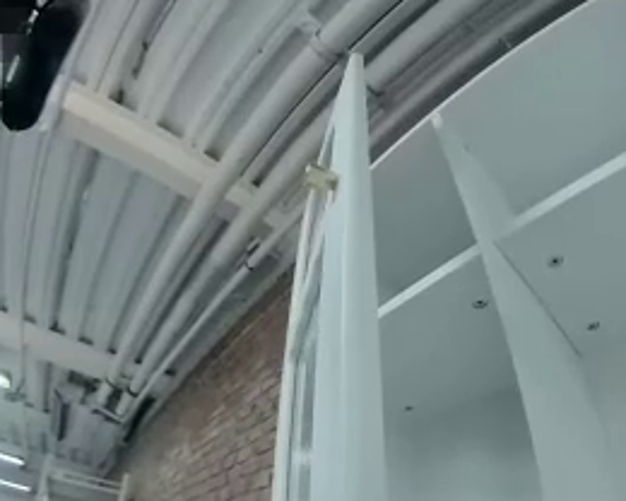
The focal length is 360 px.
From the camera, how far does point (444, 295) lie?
346 millimetres

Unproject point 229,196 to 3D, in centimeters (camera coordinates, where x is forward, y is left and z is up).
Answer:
(145.8, 31.4, 21.2)

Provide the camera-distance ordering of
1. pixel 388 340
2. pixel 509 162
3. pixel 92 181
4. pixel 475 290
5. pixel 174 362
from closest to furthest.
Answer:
pixel 475 290
pixel 388 340
pixel 509 162
pixel 92 181
pixel 174 362

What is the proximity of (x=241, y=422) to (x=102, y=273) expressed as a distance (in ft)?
5.027

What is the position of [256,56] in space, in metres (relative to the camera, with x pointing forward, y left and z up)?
(1.463, 0.224, 0.759)

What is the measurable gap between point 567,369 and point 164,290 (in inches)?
67.48

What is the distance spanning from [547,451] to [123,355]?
231.2 cm

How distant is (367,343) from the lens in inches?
5.09

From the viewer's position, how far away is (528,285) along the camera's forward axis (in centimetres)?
32.2

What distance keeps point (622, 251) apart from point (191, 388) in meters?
2.136

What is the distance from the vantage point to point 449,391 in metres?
0.450

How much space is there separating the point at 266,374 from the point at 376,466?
123.6cm

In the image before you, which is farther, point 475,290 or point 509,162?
point 509,162

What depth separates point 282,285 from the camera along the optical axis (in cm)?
158.9

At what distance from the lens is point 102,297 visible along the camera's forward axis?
235.7 cm

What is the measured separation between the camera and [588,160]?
53.5 cm

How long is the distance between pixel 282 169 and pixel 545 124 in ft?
3.020

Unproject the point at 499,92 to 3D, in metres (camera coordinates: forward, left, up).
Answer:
(0.511, -0.258, 0.246)

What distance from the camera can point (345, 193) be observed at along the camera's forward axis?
0.633ft

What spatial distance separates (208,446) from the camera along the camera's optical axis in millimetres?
1391

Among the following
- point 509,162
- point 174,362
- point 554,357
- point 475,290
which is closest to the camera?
point 554,357

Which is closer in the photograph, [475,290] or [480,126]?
[475,290]

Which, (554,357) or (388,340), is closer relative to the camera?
(554,357)
